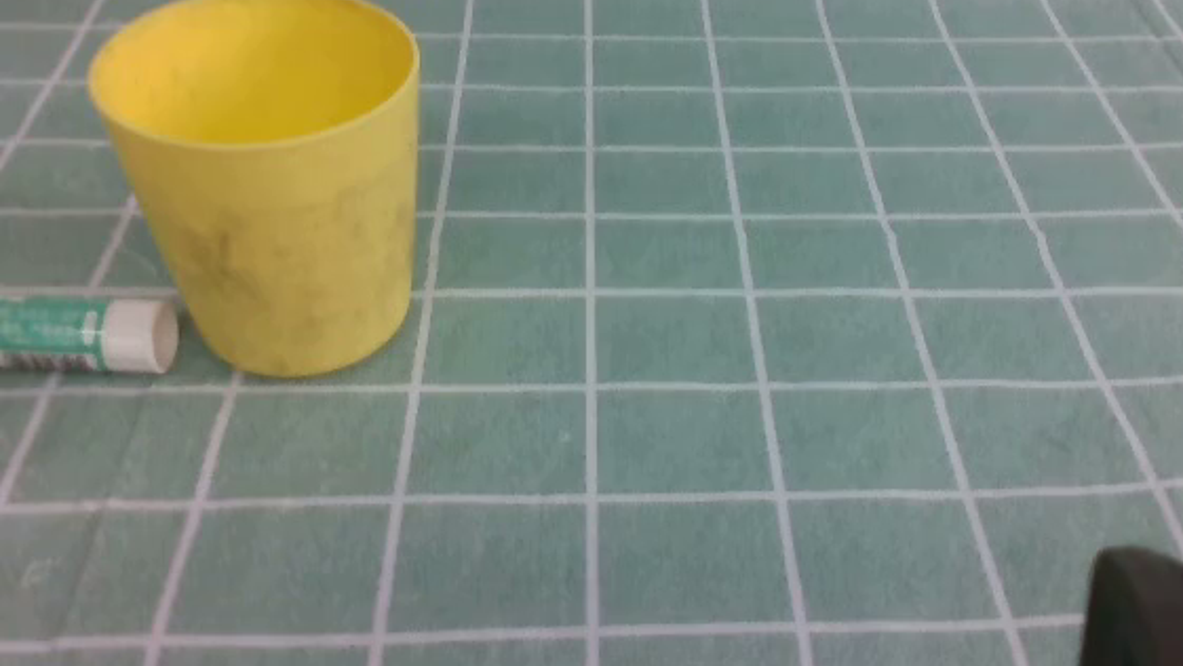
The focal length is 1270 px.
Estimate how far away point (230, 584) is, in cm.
30.6
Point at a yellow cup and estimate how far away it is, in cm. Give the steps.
Location: (266, 175)
Edge pixels: (129, 183), (416, 183)
Size in pixels = 416 - 129 = 287 px
Actual size ≈ 7.1 cm
Distance = focal length * actual size / size in pixels = 1270 * 7.1 / 287 = 31.4 cm
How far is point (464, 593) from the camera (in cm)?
30.7
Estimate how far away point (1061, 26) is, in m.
0.544
